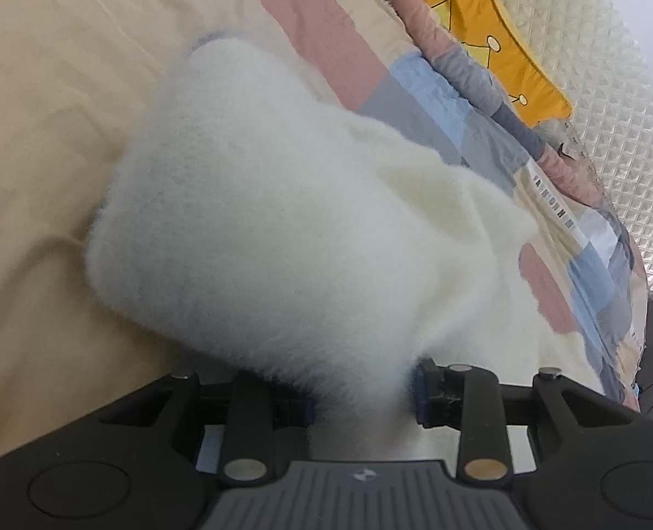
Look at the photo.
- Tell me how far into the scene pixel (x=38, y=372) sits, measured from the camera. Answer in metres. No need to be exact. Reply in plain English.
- Relative to the camera, pixel (x=38, y=372) sits at a depth of 0.12 m.
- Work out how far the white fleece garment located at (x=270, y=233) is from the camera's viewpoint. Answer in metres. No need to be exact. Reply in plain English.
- The z-distance from the camera to the white fleece garment located at (x=270, y=233) is 0.10 m.
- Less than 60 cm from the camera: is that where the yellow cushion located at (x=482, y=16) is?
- No
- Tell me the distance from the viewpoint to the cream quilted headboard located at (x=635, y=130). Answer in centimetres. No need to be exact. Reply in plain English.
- The range from the camera to the cream quilted headboard located at (x=635, y=130) is 99 cm.
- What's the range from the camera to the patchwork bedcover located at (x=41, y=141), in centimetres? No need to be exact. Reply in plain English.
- In camera coordinates, the patchwork bedcover located at (x=41, y=141) has a depth of 15 cm.
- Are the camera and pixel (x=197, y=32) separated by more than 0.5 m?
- No
